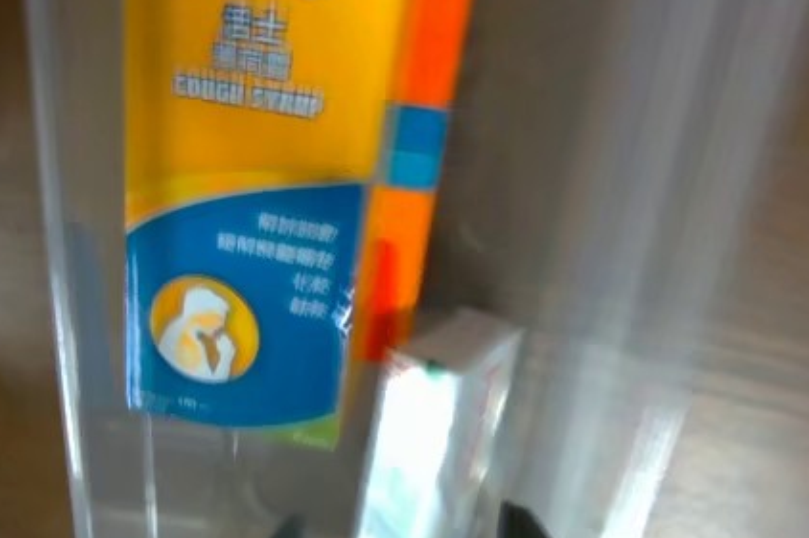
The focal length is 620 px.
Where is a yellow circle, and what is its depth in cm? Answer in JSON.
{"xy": [183, 290], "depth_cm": 14.9}
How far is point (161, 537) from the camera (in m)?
0.287
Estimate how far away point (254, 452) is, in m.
0.266
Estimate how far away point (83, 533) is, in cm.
29.0
